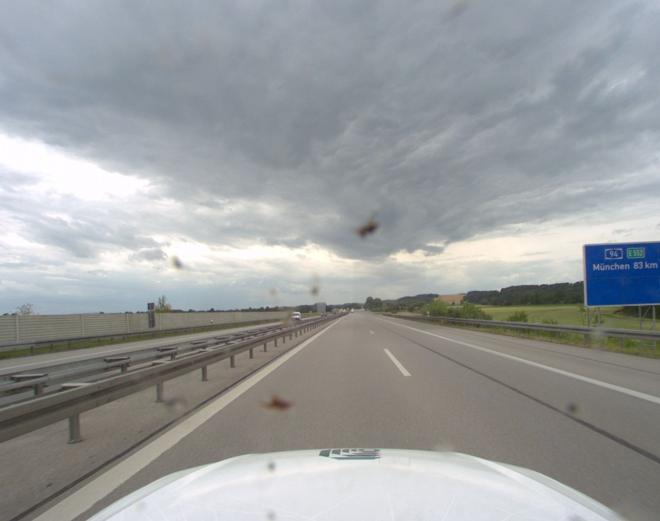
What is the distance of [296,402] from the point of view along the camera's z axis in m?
5.93

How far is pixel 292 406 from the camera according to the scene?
18.7 ft

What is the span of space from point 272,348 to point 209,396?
908cm

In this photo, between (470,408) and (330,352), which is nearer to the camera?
(470,408)

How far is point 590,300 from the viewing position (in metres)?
15.8

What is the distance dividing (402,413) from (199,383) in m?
4.77

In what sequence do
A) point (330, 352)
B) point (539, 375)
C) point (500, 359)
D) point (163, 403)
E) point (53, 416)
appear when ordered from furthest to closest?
point (330, 352)
point (500, 359)
point (539, 375)
point (163, 403)
point (53, 416)

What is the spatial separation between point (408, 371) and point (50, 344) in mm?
22370

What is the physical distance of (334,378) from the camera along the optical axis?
8.02 m

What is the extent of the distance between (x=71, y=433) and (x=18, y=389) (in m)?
1.40

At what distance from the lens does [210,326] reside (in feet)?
144

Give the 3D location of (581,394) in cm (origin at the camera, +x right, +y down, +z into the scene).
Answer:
(434, 226, 600)

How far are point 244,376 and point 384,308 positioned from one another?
64.4 feet

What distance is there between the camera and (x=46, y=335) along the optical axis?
78.3 ft

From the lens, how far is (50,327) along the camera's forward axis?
79.6 ft

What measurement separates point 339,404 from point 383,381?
1998 millimetres

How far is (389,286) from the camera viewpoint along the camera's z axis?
27339 mm

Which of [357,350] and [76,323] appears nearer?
[357,350]

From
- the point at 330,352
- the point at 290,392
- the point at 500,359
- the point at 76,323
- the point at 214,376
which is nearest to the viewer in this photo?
the point at 290,392

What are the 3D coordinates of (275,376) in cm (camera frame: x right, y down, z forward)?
(-124, 267, 841)

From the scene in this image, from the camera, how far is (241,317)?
199ft

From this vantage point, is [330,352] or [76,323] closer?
[330,352]

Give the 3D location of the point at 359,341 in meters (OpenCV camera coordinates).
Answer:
(1.48, 3.92, 17.72)
